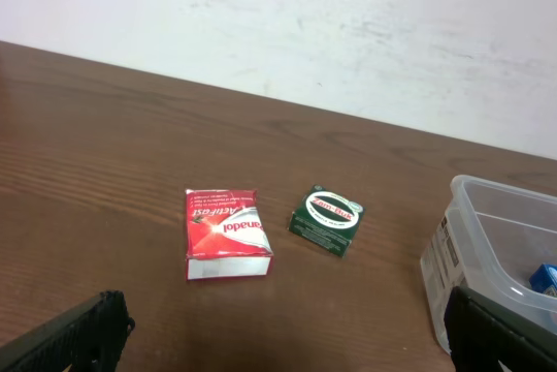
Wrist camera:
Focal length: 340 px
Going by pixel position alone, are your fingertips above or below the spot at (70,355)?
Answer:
above
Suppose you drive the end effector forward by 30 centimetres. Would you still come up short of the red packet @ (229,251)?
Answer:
nope
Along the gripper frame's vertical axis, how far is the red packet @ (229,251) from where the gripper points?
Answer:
down by 9.2 centimetres
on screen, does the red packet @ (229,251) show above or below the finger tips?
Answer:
above
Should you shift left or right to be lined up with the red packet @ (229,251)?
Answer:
left
